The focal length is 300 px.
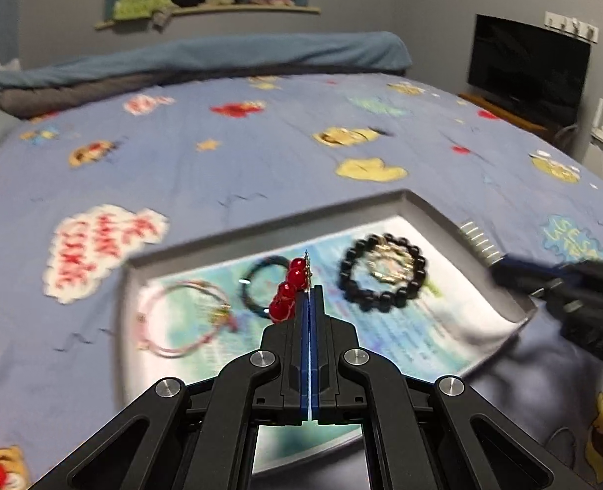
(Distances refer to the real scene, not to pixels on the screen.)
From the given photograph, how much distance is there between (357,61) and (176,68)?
0.680 meters

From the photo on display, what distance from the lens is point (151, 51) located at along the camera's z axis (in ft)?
2.620

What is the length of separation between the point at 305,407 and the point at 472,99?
1705 mm

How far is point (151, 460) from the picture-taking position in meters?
0.045

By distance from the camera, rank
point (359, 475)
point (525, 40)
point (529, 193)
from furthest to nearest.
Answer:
1. point (525, 40)
2. point (529, 193)
3. point (359, 475)

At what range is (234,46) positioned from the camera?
900 mm

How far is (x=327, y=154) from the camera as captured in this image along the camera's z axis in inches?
17.94

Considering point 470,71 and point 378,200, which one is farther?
point 470,71

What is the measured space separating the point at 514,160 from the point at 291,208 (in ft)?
1.561

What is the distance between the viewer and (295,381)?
0.077 m

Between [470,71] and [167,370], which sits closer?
[167,370]

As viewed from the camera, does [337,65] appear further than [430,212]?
Yes

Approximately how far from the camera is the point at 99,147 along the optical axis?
0.484 meters

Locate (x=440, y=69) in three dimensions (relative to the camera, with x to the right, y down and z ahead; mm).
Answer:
(967, -1201, 1693)

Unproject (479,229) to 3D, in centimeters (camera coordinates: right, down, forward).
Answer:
(20.9, -1.5, 31.4)

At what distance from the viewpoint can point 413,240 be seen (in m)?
0.301

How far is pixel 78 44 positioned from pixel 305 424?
2.390 m

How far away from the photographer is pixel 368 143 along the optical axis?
1.635ft

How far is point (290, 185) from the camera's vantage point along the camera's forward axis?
1.252 feet

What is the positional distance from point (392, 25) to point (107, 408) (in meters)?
2.806

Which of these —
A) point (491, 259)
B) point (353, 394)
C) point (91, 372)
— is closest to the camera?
point (353, 394)

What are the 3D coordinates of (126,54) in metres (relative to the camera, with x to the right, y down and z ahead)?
(-0.623, -0.648, 0.776)

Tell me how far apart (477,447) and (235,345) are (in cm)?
19.2
